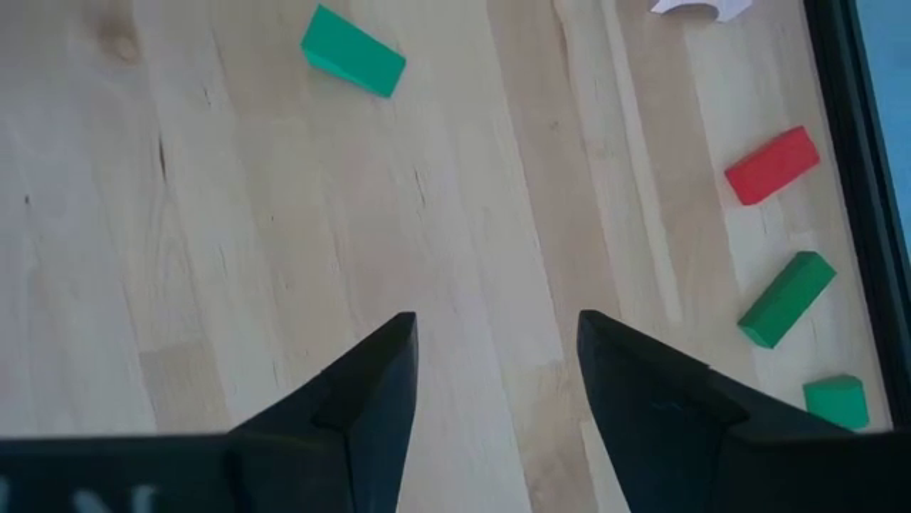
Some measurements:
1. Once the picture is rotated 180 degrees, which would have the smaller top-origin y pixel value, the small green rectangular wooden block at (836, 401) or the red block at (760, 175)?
the small green rectangular wooden block
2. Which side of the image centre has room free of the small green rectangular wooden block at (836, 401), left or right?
left
